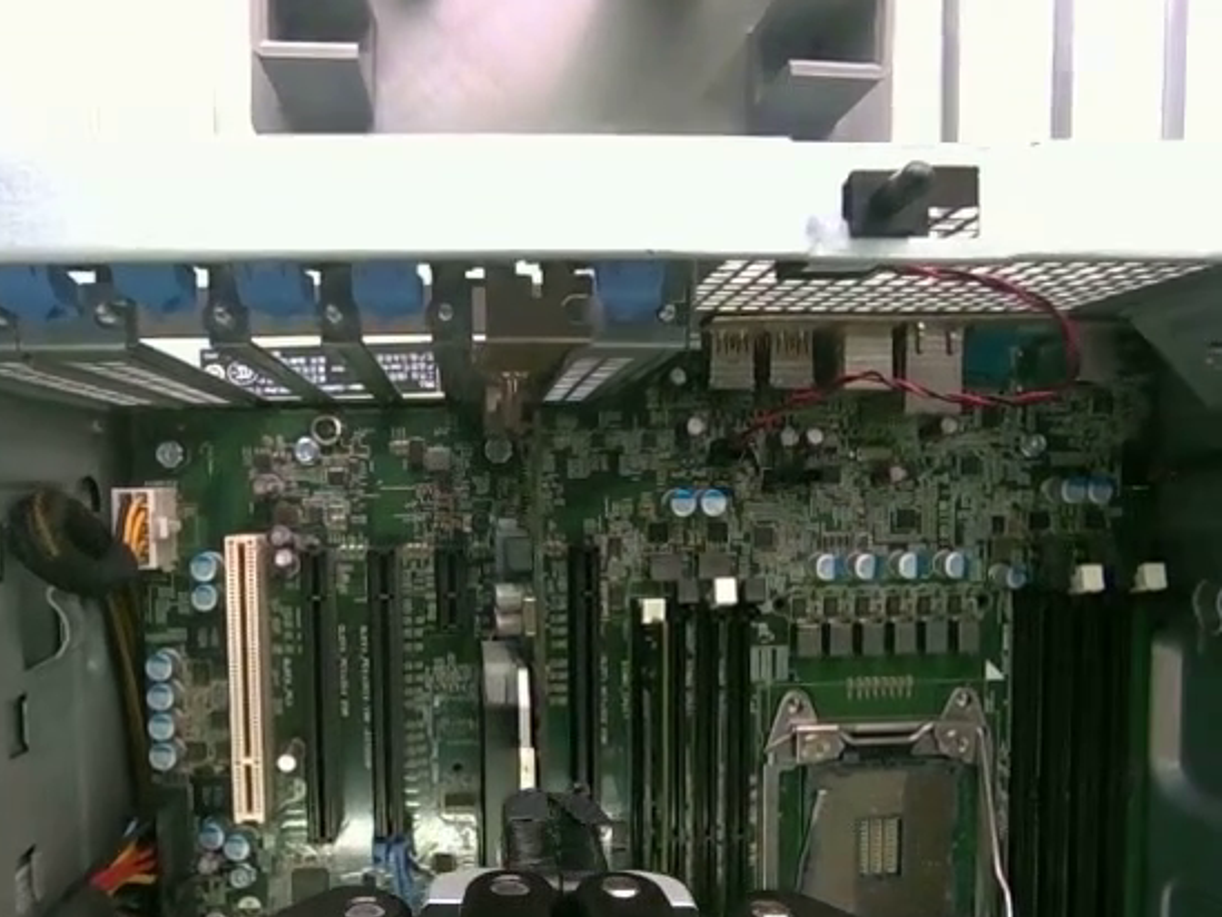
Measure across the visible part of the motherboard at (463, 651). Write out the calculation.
Actual span ≈ 27.5 cm
Edge pixels: (146, 646), (1014, 660)
Span in pixels = sqrt((1014 - 146)^2 + (660 - 646)^2) = 868 px
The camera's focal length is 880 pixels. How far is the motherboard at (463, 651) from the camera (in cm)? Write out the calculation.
Depth = focal length * actual span / span in pixels = 880 * 27.5 / 868 = 27.9 cm
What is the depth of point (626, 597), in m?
0.274
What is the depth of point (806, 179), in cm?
12.1
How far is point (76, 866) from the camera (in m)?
0.238
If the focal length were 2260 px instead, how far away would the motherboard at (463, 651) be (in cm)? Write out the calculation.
Depth = focal length * actual span / span in pixels = 2260 * 27.5 / 868 = 71.6 cm
